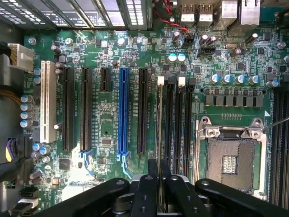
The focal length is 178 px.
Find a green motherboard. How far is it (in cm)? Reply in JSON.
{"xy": [109, 122], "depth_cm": 19.7}
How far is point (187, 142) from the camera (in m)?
0.191
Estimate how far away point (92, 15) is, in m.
0.182
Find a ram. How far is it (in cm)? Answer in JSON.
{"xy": [159, 131], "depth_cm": 19.0}
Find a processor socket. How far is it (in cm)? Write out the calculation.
Location: (229, 158)
Endpoints: (194, 156), (265, 158)
Size in the image = sqrt((265 - 194)**2 + (158 - 156)**2) = 71 px
Physical size ~ 7.7 cm
Distance = focal length * physical size / size in the image = 178 * 7.7 / 71 = 19.3 cm
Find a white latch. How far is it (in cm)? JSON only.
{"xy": [160, 81], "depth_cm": 17.5}
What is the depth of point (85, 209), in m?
0.078
